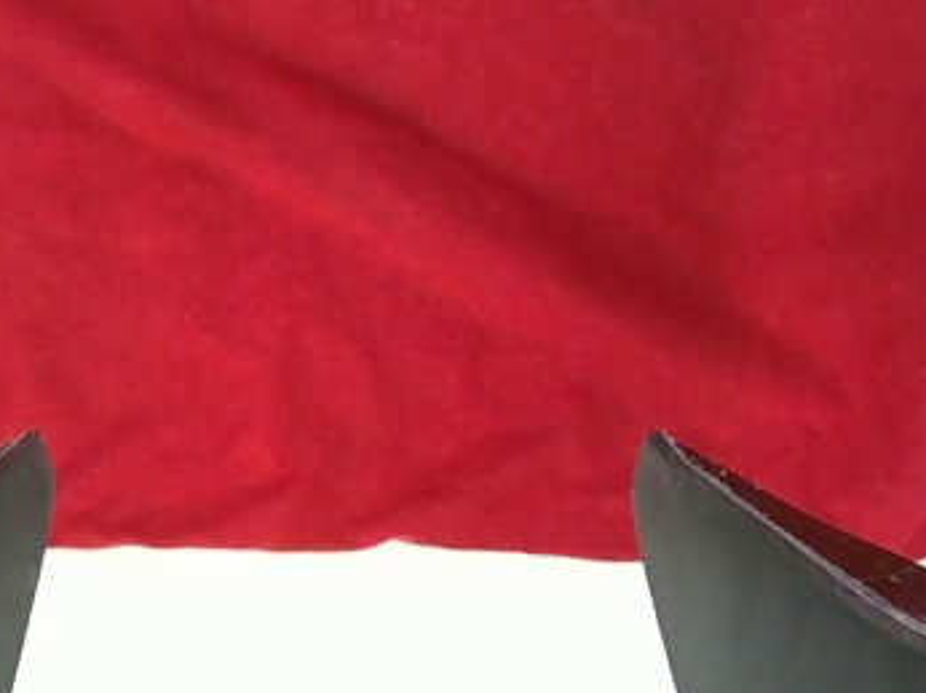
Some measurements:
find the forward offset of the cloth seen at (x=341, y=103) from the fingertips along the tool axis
153 millimeters.

